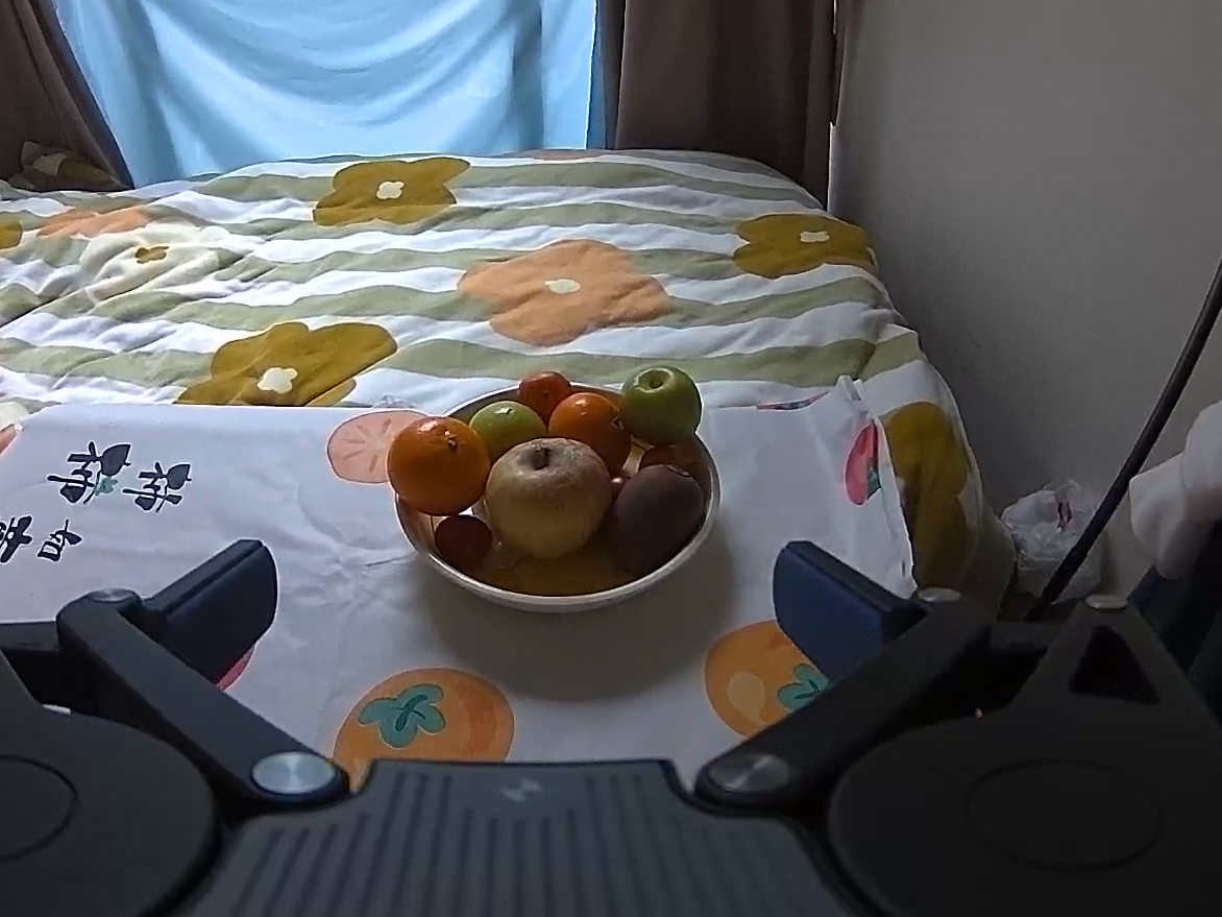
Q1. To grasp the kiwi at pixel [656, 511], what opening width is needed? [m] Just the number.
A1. 0.065

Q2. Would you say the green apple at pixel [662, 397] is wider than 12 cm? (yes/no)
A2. no

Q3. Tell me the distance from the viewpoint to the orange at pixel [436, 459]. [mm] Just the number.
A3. 447

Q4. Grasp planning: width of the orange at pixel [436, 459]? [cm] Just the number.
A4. 6.1

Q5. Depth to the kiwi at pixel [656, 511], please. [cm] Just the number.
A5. 44.0

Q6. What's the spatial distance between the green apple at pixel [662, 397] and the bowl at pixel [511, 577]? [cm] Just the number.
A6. 14.5

